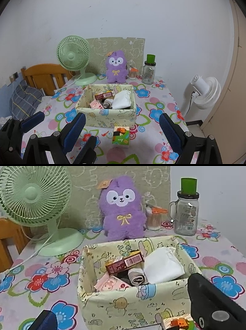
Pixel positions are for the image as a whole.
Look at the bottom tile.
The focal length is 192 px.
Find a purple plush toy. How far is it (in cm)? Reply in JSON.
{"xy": [123, 211], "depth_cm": 58.1}
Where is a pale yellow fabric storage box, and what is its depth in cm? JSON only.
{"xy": [132, 308], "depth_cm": 28.6}
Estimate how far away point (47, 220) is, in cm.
49.3
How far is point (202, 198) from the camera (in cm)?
70.6
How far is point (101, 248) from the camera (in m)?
0.39
